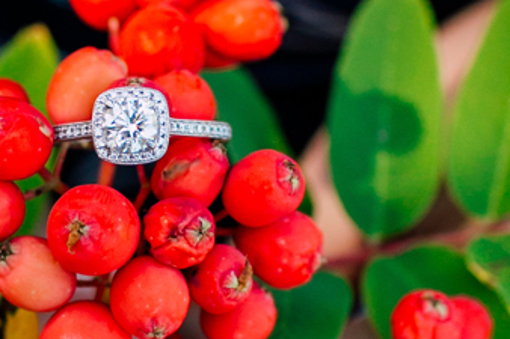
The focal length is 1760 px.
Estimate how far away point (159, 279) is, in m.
0.168
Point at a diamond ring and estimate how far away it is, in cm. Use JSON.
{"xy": [139, 127], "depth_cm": 16.6}
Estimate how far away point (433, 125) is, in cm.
20.3
